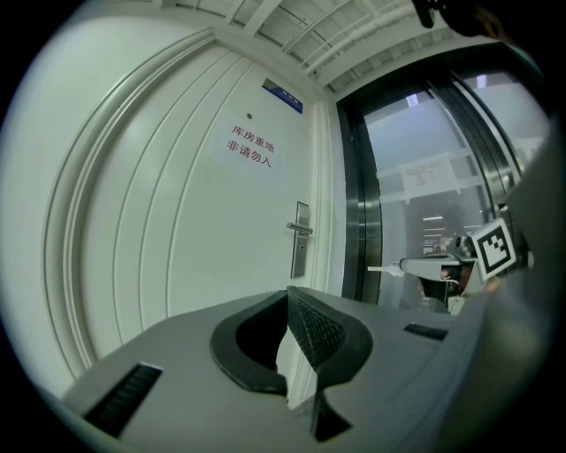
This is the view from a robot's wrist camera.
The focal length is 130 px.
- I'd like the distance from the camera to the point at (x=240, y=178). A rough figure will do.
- 44 cm
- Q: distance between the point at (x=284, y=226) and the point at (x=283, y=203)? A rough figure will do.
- 10 cm
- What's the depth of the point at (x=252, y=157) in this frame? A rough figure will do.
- 47 cm
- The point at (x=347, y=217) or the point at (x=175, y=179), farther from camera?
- the point at (x=347, y=217)
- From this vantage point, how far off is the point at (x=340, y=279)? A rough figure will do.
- 69 cm
